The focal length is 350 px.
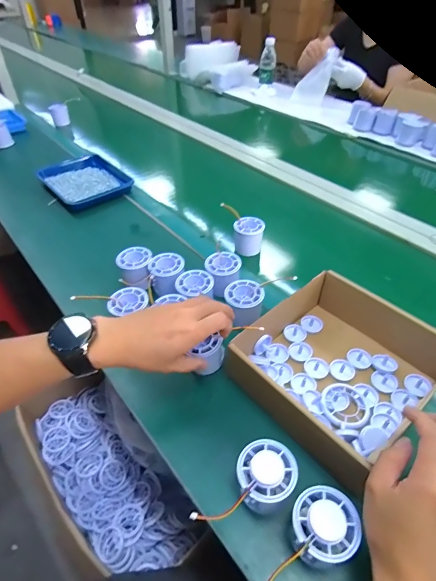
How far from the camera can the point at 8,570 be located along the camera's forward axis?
889 millimetres

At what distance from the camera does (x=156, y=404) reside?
0.463m

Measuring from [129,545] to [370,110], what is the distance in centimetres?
124.8

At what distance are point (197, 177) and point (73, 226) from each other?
1.395 m

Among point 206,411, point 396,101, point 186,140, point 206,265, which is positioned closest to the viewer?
point 206,411

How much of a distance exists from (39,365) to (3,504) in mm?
906

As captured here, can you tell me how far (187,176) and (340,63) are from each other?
1046mm

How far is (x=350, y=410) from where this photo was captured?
423mm

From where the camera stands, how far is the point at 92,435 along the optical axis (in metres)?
0.798

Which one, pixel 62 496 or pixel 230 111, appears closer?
pixel 62 496

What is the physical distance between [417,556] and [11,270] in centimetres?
146.8

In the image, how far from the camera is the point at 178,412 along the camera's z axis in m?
0.460

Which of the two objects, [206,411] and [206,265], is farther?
[206,265]

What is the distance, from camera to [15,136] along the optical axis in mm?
1047

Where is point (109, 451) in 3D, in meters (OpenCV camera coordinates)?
(-0.236, 0.351, 0.772)

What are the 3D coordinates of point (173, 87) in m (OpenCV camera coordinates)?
(-0.204, -0.926, 1.616)

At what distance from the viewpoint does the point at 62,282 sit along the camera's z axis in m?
0.661

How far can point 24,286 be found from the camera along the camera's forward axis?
1.424 meters

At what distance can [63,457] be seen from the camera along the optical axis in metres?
0.765

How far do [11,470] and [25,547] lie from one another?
201 mm

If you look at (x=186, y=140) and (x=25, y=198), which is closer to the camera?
(x=25, y=198)

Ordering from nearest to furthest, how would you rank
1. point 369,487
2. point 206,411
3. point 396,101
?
1. point 369,487
2. point 206,411
3. point 396,101

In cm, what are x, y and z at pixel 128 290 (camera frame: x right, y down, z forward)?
(-12.9, 0.0, 51.0)
